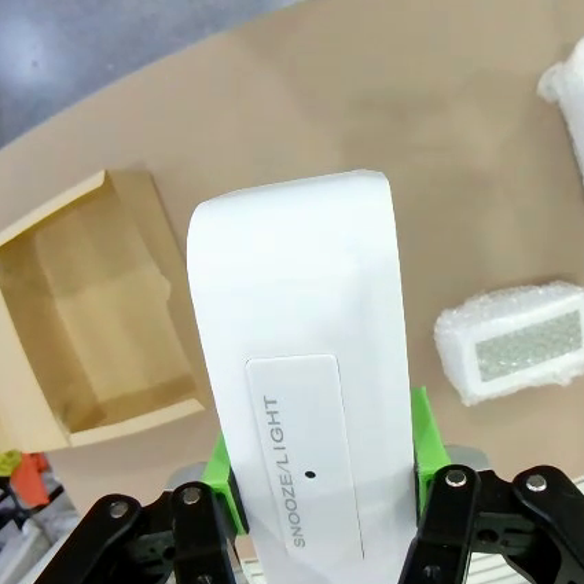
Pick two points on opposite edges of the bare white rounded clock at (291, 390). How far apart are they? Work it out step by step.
Physical size ≈ 4.4 cm
Edge pixels: (214, 400), (407, 376)
Size in the image = √((407 - 214)² + (400 - 376)²) = 194 px
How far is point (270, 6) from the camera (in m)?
1.332
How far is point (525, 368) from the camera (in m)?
0.436
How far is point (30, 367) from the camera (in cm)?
47.2
